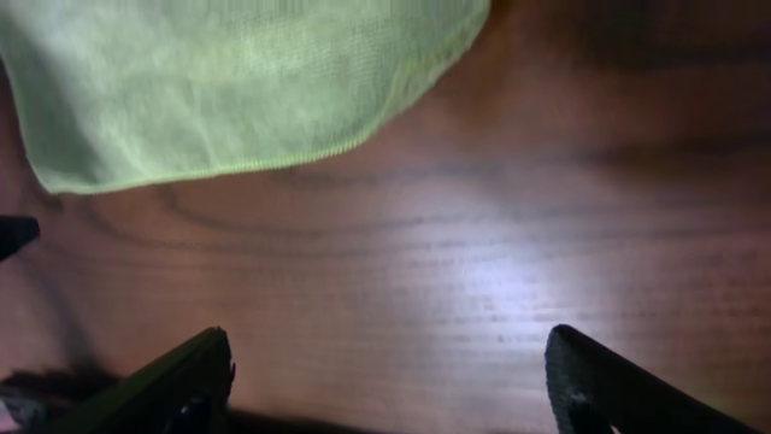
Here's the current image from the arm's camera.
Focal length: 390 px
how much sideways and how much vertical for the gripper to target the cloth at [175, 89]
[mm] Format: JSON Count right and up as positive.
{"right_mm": -105, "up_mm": 47}
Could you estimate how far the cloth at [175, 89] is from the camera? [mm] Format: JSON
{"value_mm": 196}
